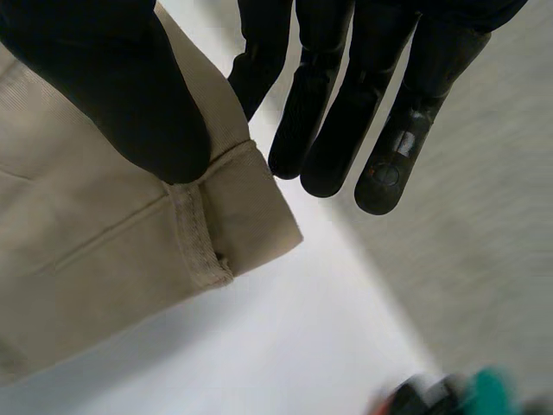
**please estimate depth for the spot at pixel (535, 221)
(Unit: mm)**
Around 491 millimeters

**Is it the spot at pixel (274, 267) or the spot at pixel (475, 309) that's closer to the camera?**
The spot at pixel (274, 267)

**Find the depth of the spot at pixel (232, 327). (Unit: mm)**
Around 320 millimeters

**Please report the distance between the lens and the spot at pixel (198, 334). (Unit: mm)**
Around 289 millimeters

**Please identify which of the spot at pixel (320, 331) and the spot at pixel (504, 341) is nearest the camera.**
The spot at pixel (320, 331)

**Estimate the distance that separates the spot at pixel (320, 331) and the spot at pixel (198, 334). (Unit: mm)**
Around 184 millimeters

